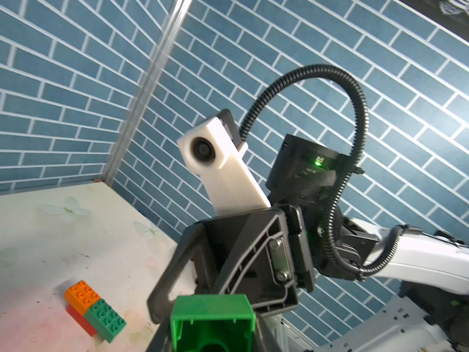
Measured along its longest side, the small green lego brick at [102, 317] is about 6.3 cm.
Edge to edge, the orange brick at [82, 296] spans 4.6 cm.
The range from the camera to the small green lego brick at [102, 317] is 34.3 cm.
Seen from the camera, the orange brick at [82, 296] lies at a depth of 35.1 cm.
